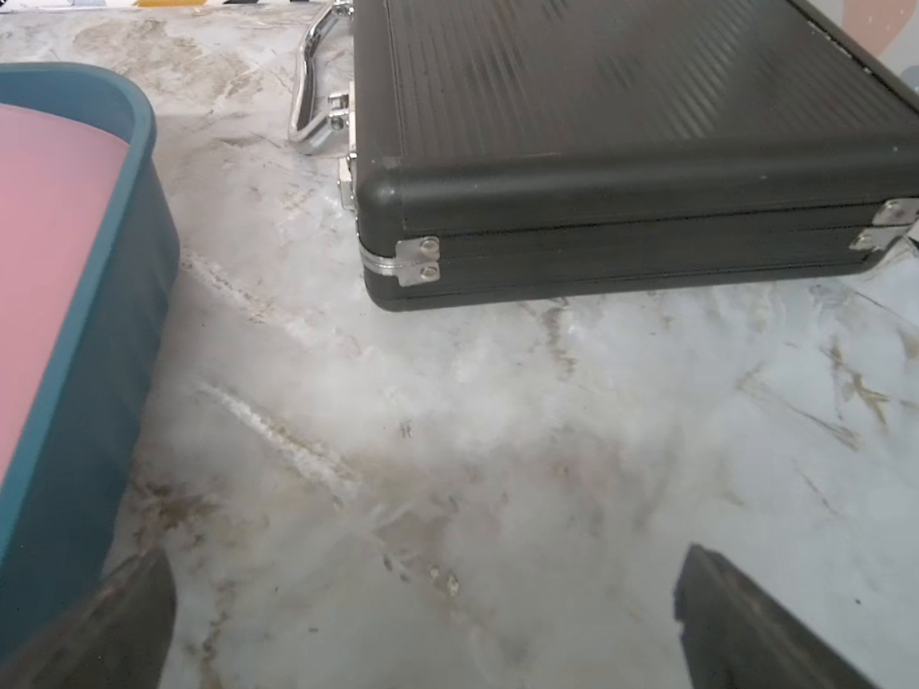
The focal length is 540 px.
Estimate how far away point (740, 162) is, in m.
0.173
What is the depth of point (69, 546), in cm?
12.8
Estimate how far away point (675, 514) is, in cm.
16.8
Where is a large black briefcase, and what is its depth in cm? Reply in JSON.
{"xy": [612, 116], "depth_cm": 18.4}
